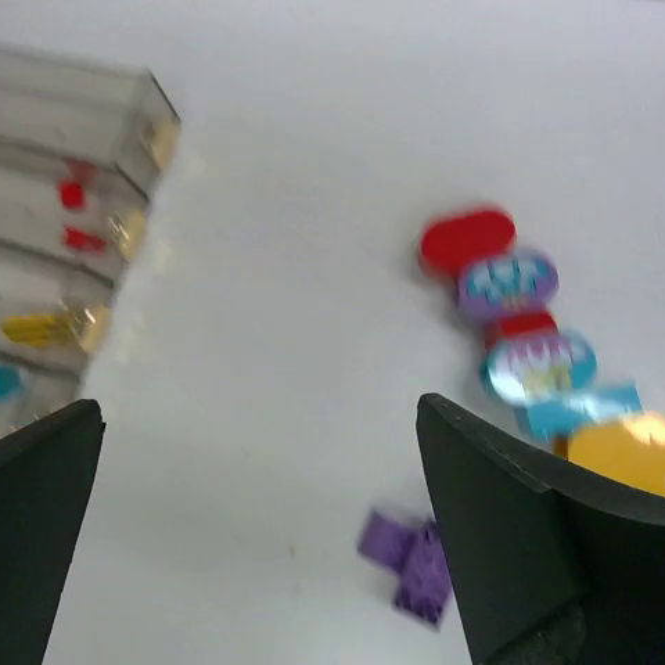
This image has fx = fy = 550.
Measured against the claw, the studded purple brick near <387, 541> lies right.
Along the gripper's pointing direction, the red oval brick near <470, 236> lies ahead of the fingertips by 20cm.
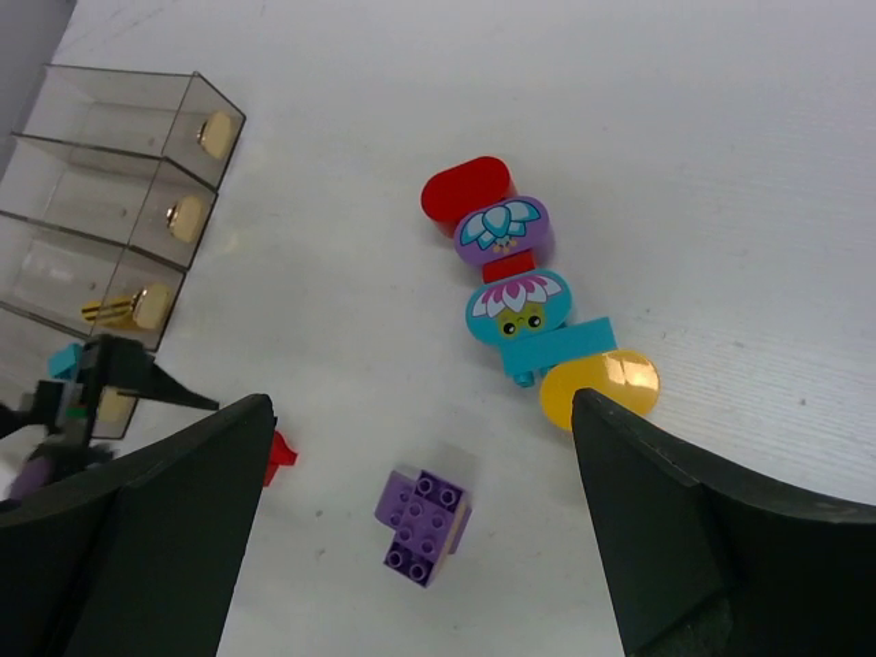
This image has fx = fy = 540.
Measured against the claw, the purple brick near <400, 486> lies left.
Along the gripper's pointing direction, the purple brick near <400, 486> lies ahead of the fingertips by 7cm.
